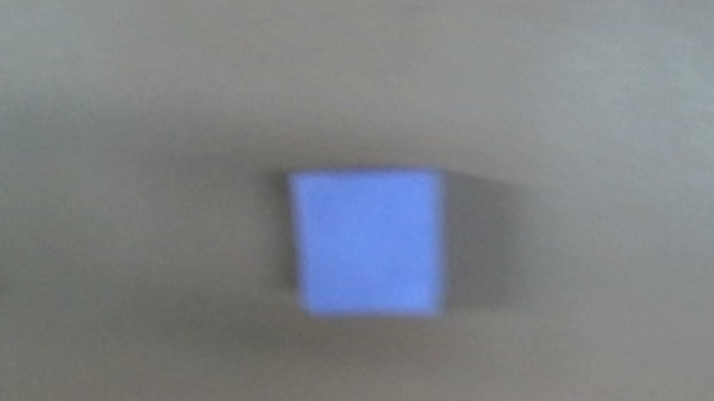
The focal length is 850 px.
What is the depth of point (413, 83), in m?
0.41
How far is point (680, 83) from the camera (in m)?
0.40
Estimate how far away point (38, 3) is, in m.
0.41
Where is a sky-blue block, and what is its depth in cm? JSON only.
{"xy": [370, 229], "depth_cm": 36.7}
